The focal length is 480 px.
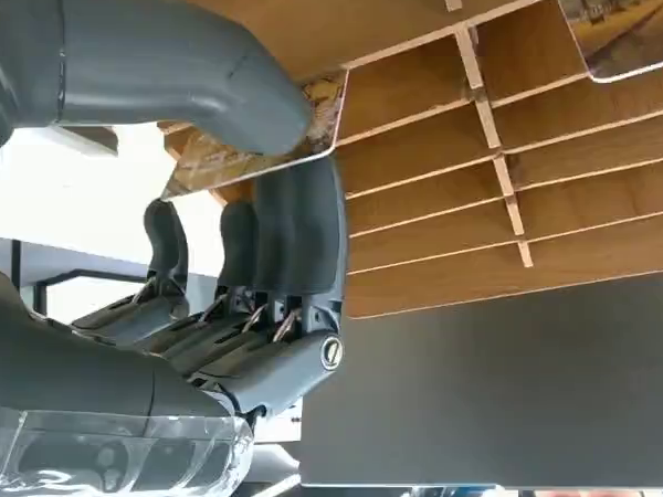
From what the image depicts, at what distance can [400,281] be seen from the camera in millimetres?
246

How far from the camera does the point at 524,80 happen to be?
14.3cm

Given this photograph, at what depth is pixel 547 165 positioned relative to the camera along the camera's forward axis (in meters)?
0.17

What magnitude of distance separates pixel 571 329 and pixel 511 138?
182 millimetres

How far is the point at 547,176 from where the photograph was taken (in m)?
0.17

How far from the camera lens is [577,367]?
0.935 ft

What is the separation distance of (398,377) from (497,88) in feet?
0.75

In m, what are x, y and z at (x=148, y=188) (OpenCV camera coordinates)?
(-0.154, -0.051, 0.395)

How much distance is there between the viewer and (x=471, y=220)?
0.680 ft

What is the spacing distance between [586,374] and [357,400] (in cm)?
14.3

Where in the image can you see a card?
[321,119]

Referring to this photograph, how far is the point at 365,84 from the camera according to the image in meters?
0.15

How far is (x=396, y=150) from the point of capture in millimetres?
178

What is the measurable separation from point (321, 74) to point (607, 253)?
151 millimetres

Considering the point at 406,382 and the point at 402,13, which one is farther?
the point at 406,382

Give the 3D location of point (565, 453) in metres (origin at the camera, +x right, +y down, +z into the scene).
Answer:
(0.127, 0.112, 0.267)

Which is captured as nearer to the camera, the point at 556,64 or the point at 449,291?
the point at 556,64

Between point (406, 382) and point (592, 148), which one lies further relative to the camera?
point (406, 382)
